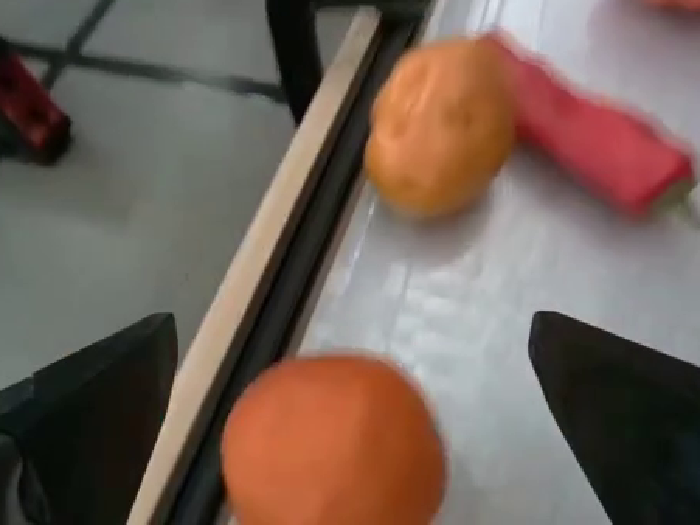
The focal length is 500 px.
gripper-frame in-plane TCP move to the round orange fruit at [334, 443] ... 0cm to the left and 5cm down.
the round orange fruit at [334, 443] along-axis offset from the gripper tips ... 3cm.
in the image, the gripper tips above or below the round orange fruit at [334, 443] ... Above.
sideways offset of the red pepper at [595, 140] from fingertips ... 12cm to the right.
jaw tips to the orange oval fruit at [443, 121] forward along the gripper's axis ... 12cm.
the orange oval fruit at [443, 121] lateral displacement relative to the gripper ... 5cm to the right.
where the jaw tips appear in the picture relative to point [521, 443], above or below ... Above.
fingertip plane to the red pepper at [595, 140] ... 13cm.
